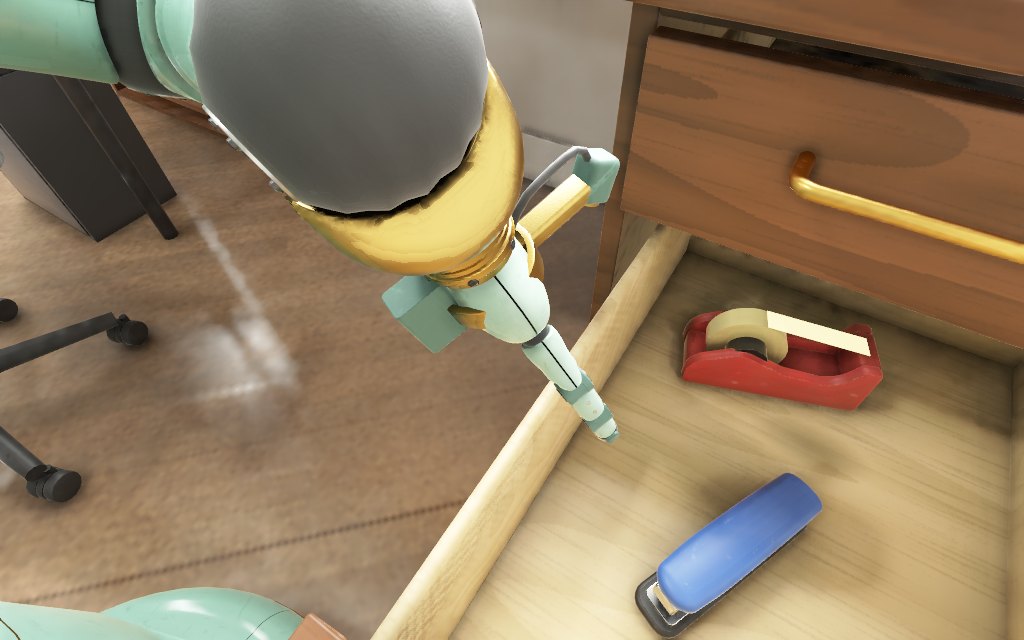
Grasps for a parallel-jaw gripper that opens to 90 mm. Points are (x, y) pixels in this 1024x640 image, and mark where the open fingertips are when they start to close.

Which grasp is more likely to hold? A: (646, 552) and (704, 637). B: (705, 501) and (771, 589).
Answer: B

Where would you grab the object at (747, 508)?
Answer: [[703, 510], [768, 583]]

